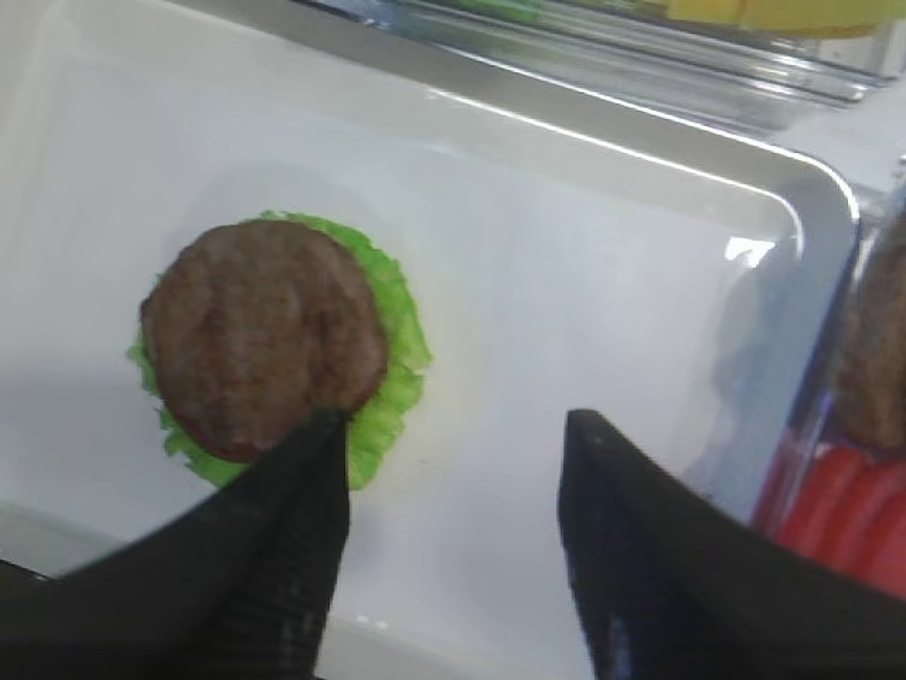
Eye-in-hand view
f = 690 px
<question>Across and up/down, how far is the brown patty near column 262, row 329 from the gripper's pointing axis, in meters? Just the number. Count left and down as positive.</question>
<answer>(+0.072, +0.025)</answer>
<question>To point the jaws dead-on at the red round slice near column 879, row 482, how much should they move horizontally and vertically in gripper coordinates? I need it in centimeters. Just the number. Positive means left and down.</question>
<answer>(-15.1, +7.1)</answer>
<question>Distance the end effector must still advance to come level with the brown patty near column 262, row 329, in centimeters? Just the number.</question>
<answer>14.1</answer>
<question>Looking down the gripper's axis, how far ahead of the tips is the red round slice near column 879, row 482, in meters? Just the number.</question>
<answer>0.109</answer>
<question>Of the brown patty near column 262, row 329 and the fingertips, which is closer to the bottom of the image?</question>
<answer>the fingertips</answer>
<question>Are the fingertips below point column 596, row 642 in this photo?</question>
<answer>no</answer>
